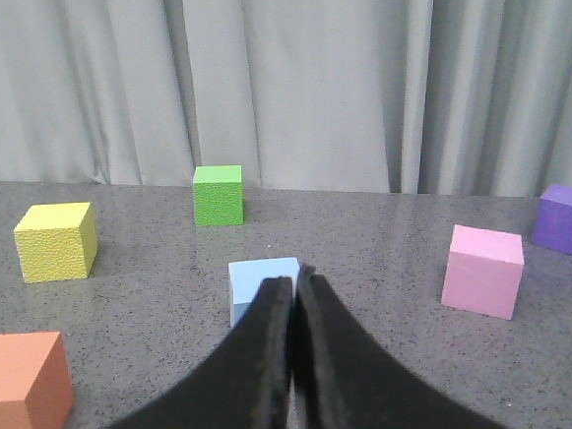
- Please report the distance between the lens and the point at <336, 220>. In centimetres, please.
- 63.7 cm
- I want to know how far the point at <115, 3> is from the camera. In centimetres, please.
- 62.9 cm
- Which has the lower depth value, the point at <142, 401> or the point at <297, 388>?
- the point at <297, 388>
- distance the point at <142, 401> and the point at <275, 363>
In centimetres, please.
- 31.8 cm
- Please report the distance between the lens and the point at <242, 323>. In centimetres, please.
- 9.4 cm
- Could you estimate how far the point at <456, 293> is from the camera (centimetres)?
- 45.7 cm
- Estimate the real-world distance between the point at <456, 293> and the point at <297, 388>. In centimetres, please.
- 38.9 cm
